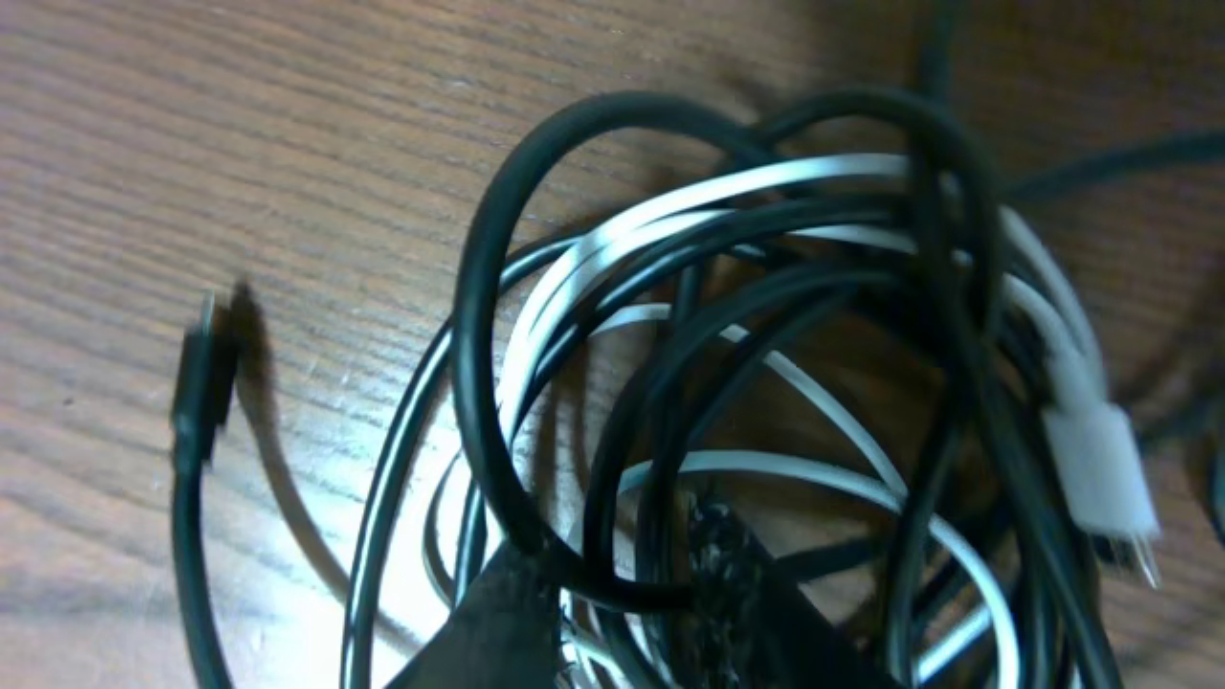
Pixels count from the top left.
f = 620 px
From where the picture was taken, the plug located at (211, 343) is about 0.117 m away.
